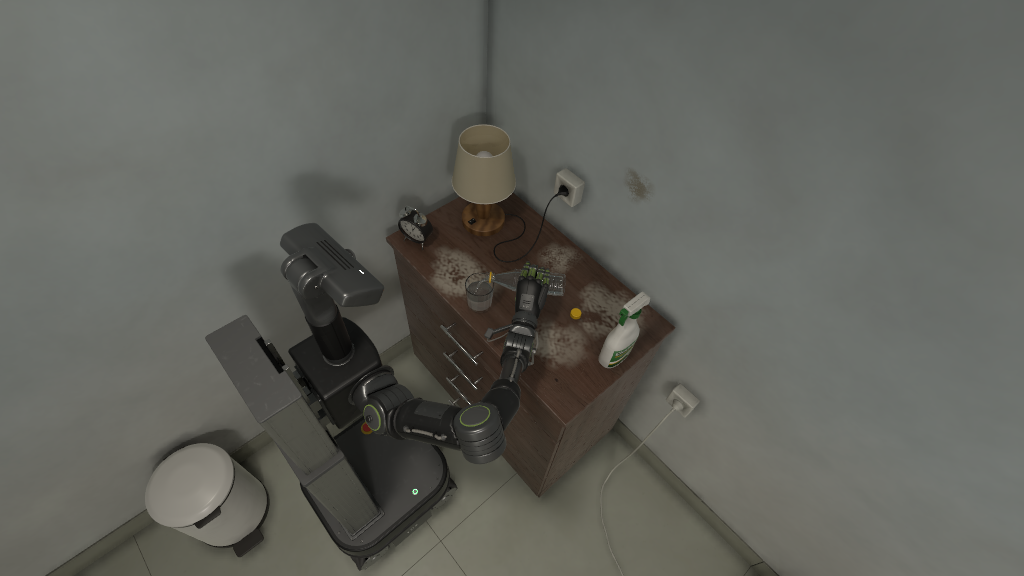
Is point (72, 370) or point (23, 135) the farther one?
point (72, 370)

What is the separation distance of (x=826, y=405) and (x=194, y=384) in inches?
68.19

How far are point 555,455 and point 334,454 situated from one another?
0.668 meters

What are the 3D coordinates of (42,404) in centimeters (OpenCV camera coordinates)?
(-113.6, 28.2, 124.6)

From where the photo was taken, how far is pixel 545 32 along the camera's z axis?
1279 mm

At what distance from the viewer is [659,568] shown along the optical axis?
1.844m

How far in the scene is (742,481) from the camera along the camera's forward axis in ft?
5.386

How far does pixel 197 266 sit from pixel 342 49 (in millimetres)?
645

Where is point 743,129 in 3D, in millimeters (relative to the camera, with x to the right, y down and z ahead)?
(456, -312, 1013)

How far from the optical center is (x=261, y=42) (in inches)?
41.50

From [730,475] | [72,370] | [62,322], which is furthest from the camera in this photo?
[730,475]

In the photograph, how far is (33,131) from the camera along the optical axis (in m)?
0.894

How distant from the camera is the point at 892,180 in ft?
2.818

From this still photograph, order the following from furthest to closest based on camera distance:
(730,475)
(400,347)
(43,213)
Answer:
(400,347) > (730,475) > (43,213)

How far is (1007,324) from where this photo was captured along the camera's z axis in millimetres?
841

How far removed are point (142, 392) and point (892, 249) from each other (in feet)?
5.966

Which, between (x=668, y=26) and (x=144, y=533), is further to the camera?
(x=144, y=533)

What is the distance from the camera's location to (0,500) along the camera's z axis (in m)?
1.343

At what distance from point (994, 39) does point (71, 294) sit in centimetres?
169.0

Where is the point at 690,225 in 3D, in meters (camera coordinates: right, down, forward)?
(0.432, -0.151, 1.248)

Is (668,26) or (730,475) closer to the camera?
(668,26)

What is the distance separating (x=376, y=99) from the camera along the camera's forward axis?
4.383ft

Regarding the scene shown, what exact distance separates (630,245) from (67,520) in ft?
6.138
